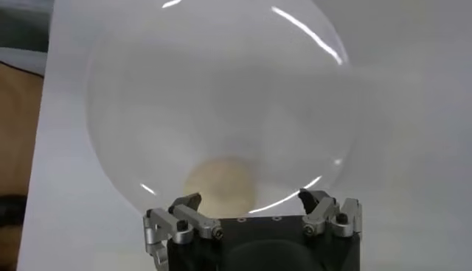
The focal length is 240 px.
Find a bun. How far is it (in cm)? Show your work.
Position in the image: (220, 184)
Edges: (184, 188), (255, 188)
Size in pixels = 255 - 184 = 71 px
Physical size ≈ 8.8 cm
Depth = focal length × physical size / size in pixels = 240 × 8.8 / 71 = 29.7 cm
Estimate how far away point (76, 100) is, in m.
0.287
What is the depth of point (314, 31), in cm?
30.3
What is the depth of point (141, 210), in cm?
28.8
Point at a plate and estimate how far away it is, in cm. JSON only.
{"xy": [221, 89], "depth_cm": 30.2}
